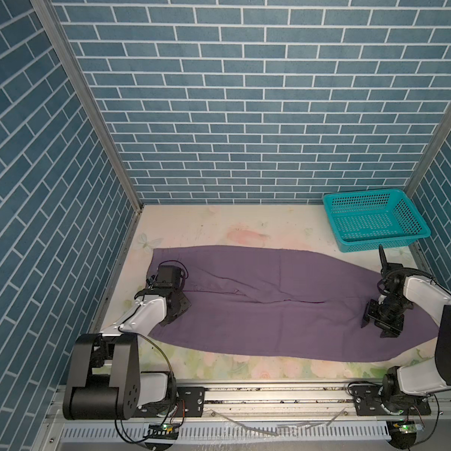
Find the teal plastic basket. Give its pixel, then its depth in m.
(358, 220), 1.190 m
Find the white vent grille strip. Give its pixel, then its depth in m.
(358, 430), 0.717 m
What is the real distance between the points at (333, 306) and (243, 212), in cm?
54.8
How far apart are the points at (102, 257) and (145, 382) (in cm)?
60.0
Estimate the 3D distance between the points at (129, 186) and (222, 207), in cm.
39.4
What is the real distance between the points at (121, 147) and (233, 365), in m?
0.872
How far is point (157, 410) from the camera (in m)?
0.686
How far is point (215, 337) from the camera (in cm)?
84.9
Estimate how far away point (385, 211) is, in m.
1.199
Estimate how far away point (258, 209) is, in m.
1.241
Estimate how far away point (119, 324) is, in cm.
50.3
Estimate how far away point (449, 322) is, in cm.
46.9
